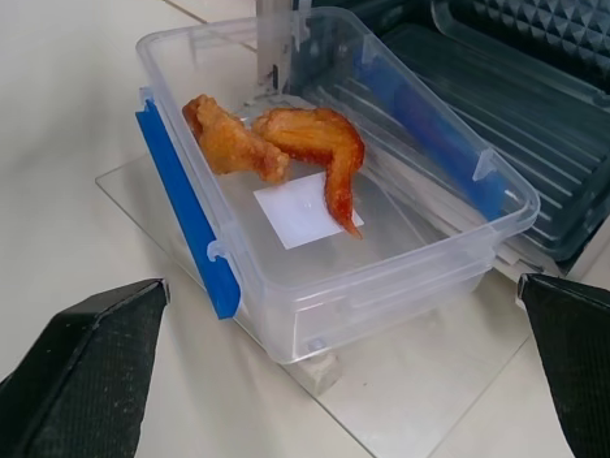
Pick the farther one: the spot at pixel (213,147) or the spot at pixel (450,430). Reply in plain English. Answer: Farther: the spot at pixel (213,147)
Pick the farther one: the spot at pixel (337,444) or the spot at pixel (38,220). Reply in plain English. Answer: Farther: the spot at pixel (38,220)
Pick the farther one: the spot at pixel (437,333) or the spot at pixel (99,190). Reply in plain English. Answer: Farther: the spot at pixel (99,190)
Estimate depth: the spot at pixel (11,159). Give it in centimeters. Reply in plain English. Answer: About 36.9 cm.
